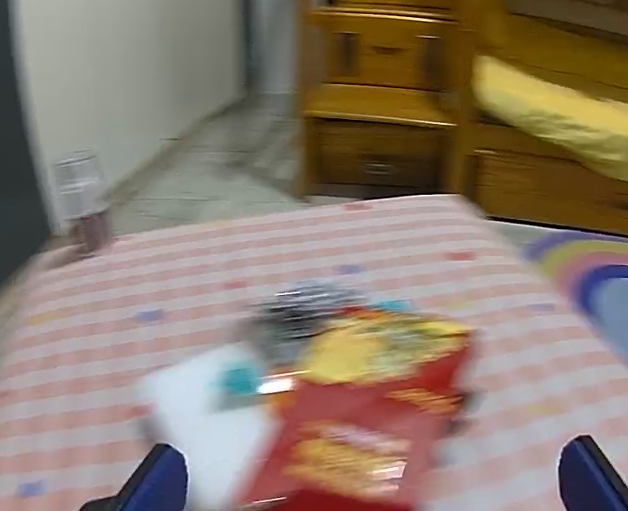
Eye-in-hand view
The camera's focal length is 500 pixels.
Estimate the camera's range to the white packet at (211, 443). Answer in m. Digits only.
0.23
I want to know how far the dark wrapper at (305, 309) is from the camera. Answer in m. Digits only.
0.34
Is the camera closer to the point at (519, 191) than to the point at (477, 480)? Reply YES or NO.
NO
